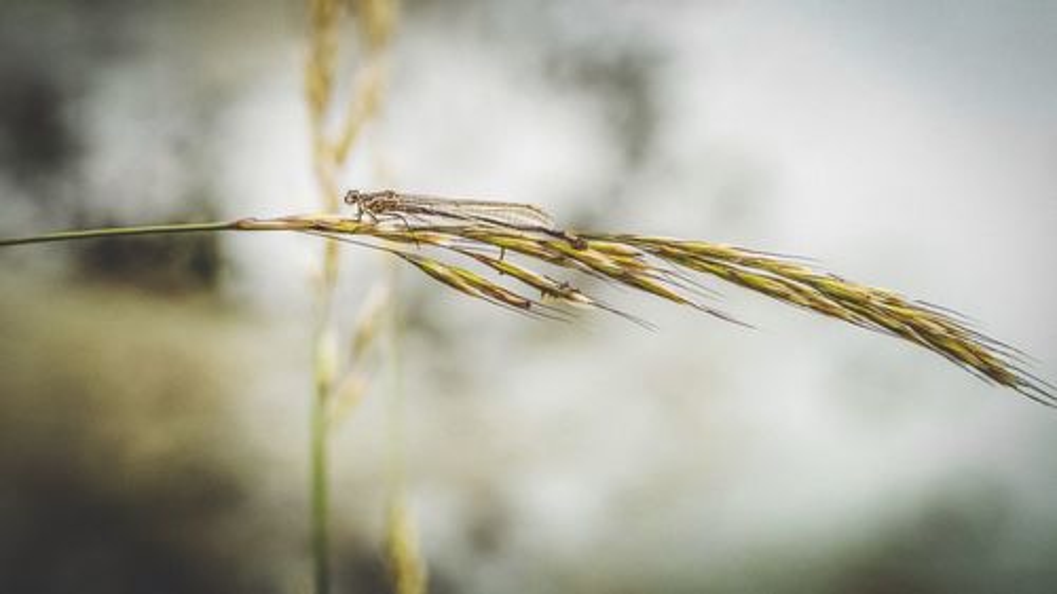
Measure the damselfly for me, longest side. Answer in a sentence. I'd guess 3.4 cm.
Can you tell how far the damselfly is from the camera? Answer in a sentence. That's 12.8 cm.
